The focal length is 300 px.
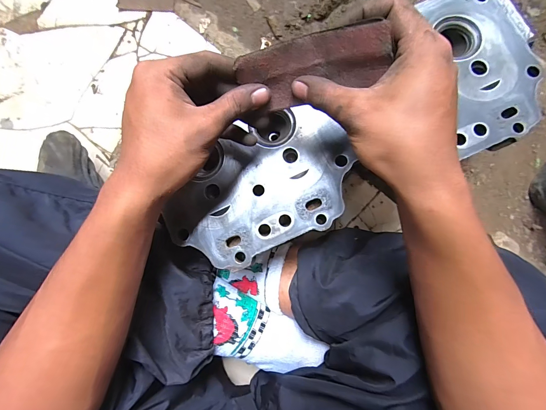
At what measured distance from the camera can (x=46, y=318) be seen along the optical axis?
0.210 meters

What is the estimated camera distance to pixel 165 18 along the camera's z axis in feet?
1.293

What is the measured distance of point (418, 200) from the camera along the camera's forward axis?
194mm

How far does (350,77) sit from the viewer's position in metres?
0.224

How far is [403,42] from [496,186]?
399 mm

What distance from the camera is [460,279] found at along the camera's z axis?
200 millimetres

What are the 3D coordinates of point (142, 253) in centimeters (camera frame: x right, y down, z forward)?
(-10.5, 3.9, 23.7)

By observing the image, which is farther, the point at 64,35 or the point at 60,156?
the point at 64,35

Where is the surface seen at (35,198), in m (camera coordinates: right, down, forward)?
(-0.220, -0.006, 0.275)

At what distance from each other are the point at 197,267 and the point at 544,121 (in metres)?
0.576

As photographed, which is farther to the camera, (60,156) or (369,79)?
(60,156)

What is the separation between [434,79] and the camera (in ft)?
0.606

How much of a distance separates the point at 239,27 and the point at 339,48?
0.249 meters

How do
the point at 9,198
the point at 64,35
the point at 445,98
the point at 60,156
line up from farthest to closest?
the point at 64,35 → the point at 60,156 → the point at 9,198 → the point at 445,98

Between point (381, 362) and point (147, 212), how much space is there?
247 mm

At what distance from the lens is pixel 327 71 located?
230 mm

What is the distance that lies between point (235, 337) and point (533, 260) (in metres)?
0.502

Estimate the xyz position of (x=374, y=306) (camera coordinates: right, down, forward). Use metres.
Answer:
(0.101, 0.100, 0.292)

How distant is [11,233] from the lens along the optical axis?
0.245 meters

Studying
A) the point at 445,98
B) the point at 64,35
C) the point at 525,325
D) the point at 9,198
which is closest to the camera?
the point at 445,98

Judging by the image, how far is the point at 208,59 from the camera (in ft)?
0.721

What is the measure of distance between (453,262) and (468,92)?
195 millimetres

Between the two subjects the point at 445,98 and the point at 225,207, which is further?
the point at 225,207
